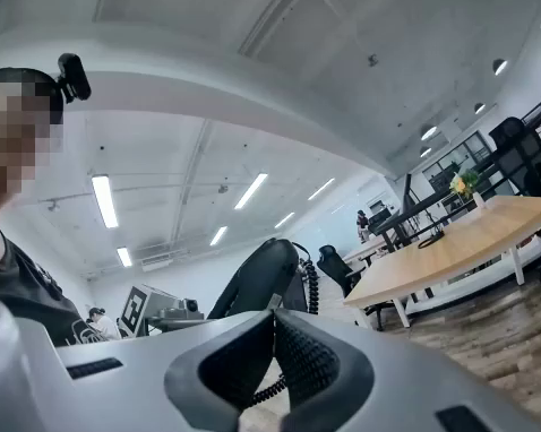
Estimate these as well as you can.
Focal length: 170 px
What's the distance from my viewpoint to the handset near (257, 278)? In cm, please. 17 cm
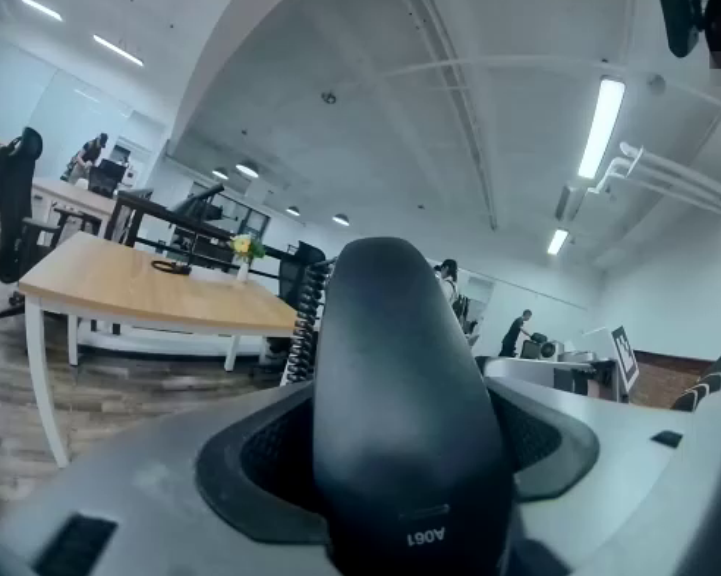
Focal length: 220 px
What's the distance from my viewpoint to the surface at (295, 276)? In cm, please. 179 cm
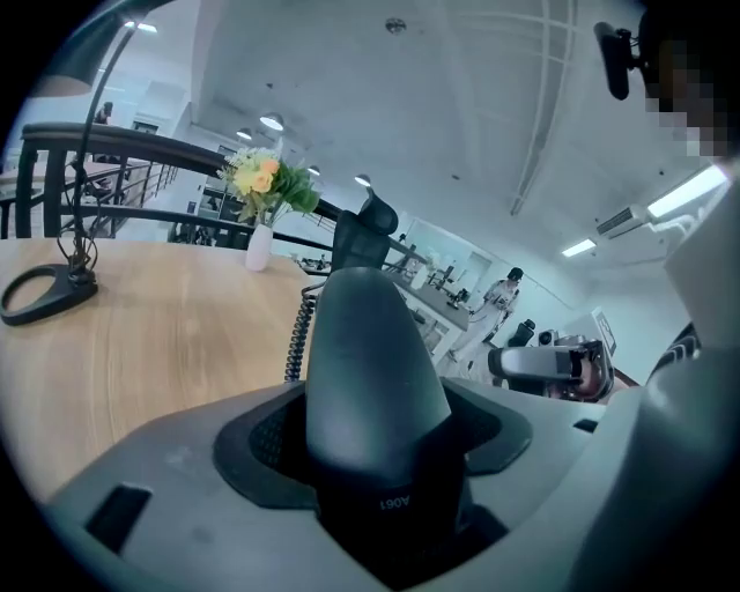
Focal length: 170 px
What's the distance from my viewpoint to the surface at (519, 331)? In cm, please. 354 cm
